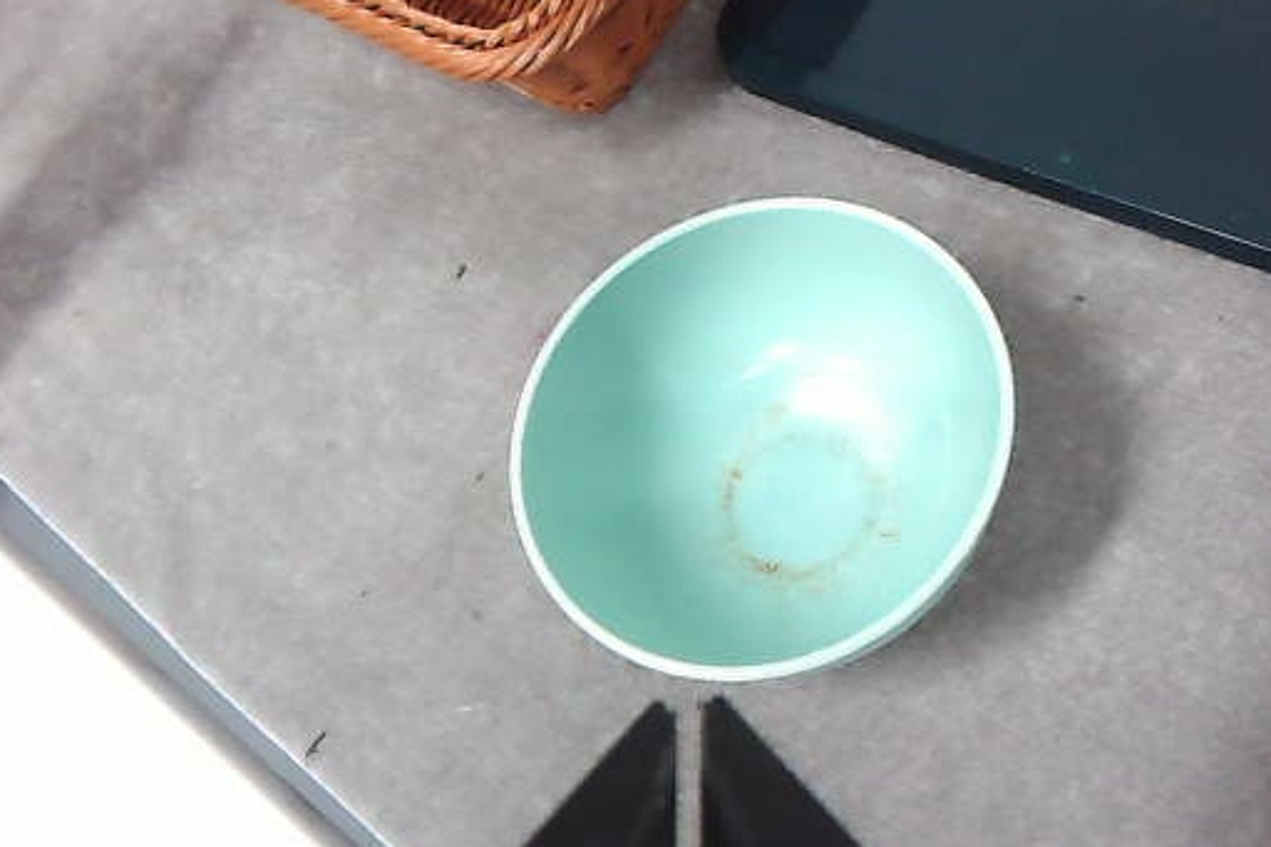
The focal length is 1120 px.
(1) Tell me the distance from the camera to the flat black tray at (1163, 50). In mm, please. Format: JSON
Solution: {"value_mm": 314}
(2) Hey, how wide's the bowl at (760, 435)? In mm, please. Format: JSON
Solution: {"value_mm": 125}
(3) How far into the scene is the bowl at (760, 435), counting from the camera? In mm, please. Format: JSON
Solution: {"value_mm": 316}
